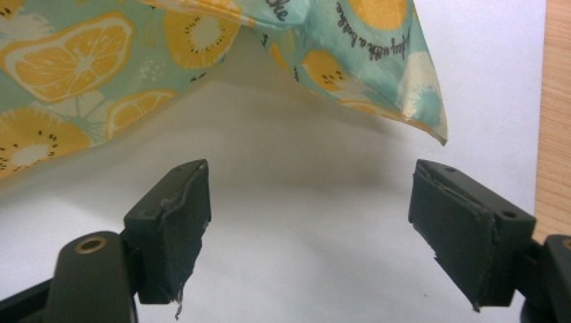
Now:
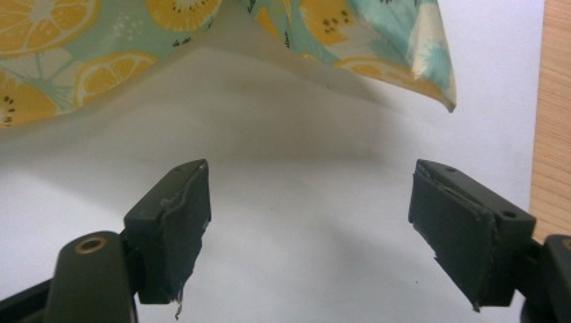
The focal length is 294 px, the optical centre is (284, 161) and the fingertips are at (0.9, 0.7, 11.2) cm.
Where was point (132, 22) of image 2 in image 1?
[156, 64]
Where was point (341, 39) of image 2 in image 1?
[338, 89]
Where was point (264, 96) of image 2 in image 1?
[275, 125]
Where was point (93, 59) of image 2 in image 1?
[122, 98]
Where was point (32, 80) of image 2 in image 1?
[72, 118]
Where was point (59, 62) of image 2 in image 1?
[94, 102]
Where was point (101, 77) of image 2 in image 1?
[128, 112]
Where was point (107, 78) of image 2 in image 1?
[133, 113]
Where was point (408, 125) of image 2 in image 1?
[412, 153]
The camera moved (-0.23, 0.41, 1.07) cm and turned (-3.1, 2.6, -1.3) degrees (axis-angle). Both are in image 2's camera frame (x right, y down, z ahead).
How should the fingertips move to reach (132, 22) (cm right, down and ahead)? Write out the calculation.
Same point in image 1: (156, 64)
Lens distortion: small, but there's too little parallax to triangulate reliably
Depth ≈ 13.1 cm
Right of the camera ≈ -6.9 cm
Down from the camera ≈ -6.3 cm
Offset = (right, down, depth) - fingertips = (-6.9, -6.3, 13.1) - (0.9, 0.7, 11.2) = (-7.8, -7.0, 1.9) cm
Would the fingertips close on that exact spot? no
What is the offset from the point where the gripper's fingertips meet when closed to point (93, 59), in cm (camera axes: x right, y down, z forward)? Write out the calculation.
Same point in image 1: (122, 98)
Lens distortion: small
Corrected for the turn = (122, 98) rotated by (3.1, -2.6, 1.3) degrees = (103, 75)
Parallax in y = 75 - 59 = 16 px
Pixels from centre = 75 - 161 = -86 px
Depth = (focal length × move down - pixels from centre × move ahead) / parallax = (294 × 0.41 - (-86) × 1.07) / 16 = (120.54 - (-92.02)) / 16 = 212.56 / 16 = 13.3 cm
Right of the camera ≈ -8.8 cm
Down from the camera ≈ -4.6 cm
Offset = (right, down, depth) - fingertips = (-8.8, -4.6, 13.3) - (0.9, 0.7, 11.2) = (-9.7, -5.3, 2.1) cm
Would the fingertips close on that exact spot? no
